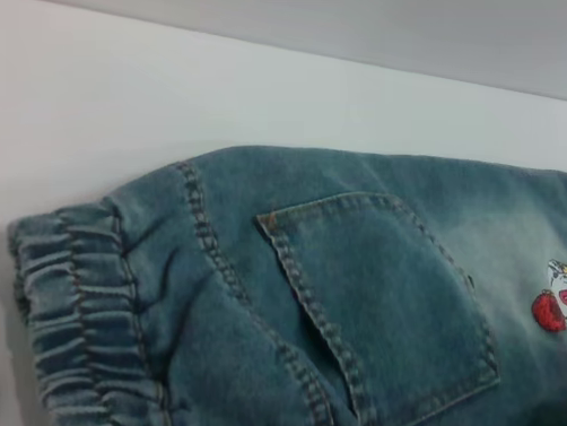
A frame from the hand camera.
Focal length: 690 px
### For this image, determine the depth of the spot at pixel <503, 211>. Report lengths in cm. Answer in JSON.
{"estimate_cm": 46.0}

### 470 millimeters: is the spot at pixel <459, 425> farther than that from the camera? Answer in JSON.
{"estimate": false}

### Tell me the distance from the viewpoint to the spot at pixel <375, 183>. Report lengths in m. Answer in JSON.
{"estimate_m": 0.400}

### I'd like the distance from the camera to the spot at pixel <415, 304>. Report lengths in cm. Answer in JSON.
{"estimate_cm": 35.6}

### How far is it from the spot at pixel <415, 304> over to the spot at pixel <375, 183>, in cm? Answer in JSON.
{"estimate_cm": 7.9}

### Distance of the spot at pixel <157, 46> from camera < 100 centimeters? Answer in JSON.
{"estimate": true}

